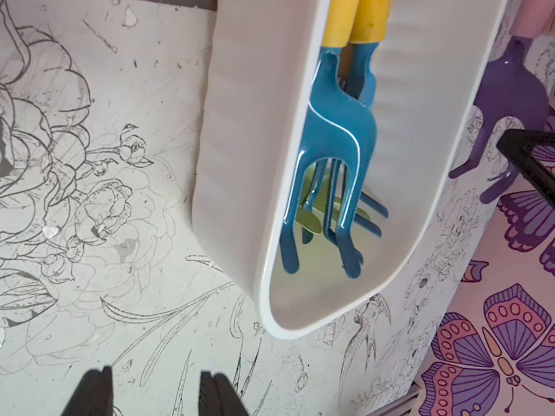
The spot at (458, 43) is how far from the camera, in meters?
0.257 meters.
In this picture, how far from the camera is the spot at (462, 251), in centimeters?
67.0 centimeters.
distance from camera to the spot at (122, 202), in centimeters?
17.9 centimeters.
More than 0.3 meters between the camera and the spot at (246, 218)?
No.
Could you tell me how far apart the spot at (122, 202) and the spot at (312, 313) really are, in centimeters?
11.4 centimeters.
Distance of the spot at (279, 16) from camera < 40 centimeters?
Yes.
